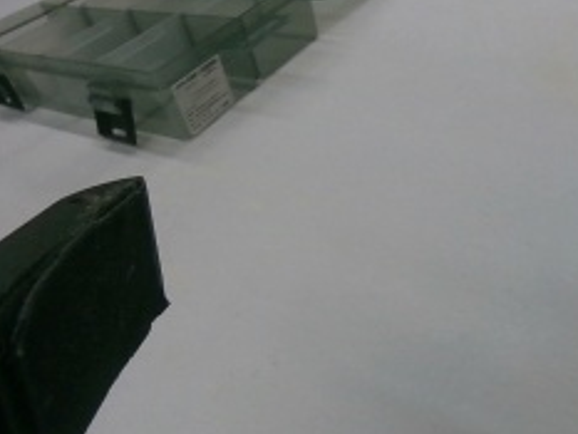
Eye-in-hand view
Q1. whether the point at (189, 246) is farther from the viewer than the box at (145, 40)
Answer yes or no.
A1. No

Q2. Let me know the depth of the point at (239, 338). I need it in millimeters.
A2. About 187 millimeters.

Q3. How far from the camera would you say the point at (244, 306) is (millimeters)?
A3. About 197 millimeters.

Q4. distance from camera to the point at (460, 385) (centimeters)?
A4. Somewhere near 15.0 centimeters.

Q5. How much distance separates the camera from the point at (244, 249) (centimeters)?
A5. The depth is 21.9 centimeters.

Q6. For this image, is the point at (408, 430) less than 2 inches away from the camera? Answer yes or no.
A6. No

